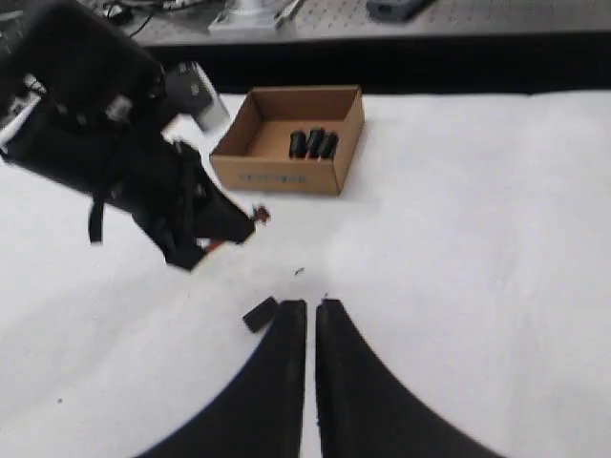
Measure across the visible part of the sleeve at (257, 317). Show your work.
Actual span: about 3.4 cm
Edge pixels: (247, 326), (277, 303)
Apparent span = sqrt((277 - 247)^2 + (326 - 303)^2) = 38 px
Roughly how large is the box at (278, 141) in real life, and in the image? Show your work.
Actual span: about 16.4 cm
Edge pixels: (220, 141), (358, 141)
Apparent span = 358 - 220 = 138 px
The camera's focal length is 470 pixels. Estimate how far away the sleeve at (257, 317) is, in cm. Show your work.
Distance from the camera = focal length * actual span / apparent span = 470 * 3.4 / 38 = 42.1 cm
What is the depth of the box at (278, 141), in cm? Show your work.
Distance from the camera = focal length * actual span / apparent span = 470 * 16.4 / 138 = 55.9 cm
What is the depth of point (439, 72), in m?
0.646
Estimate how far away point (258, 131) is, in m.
0.627
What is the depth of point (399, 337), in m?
0.381
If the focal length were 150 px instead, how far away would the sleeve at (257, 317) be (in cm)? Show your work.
Distance from the camera = focal length * actual span / apparent span = 150 * 3.4 / 38 = 13.4 cm
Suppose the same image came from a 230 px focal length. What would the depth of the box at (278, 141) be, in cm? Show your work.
Distance from the camera = focal length * actual span / apparent span = 230 * 16.4 / 138 = 27.3 cm
